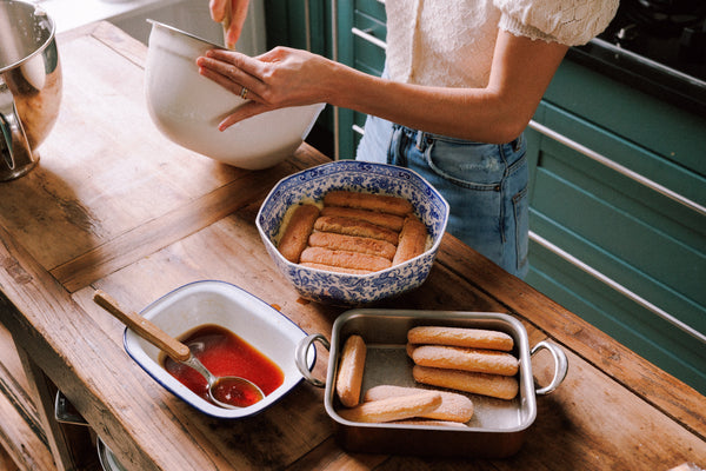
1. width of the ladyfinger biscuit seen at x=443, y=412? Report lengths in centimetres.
2.9 cm.
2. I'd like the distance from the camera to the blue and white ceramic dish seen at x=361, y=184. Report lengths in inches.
49.8 in.
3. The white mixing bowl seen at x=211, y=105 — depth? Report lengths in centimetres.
120.5 cm.
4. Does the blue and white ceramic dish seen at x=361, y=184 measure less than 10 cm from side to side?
No.
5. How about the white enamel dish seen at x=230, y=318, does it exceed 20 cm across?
No.
